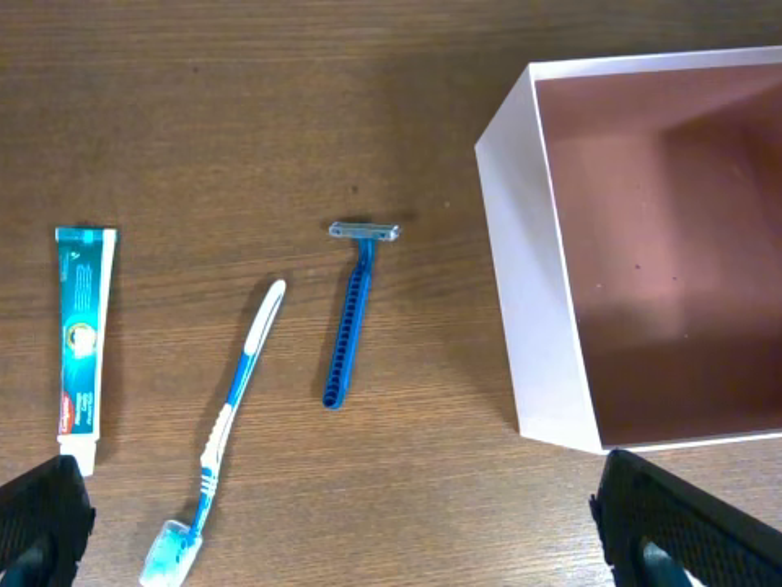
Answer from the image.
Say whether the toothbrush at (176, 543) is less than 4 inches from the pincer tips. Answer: no
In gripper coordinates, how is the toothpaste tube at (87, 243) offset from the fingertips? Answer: left by 6.2 inches, down by 1.6 inches and forward by 9.0 inches
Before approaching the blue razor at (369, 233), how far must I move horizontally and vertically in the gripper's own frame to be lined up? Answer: right by 0.5 inches and down by 1.5 inches
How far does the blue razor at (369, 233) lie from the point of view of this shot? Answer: approx. 12.9 inches
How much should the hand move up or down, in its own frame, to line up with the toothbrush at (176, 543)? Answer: down by 7.0 inches
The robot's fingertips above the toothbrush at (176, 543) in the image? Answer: yes
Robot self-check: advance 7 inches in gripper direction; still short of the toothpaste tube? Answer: yes
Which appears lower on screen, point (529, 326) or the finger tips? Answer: the finger tips
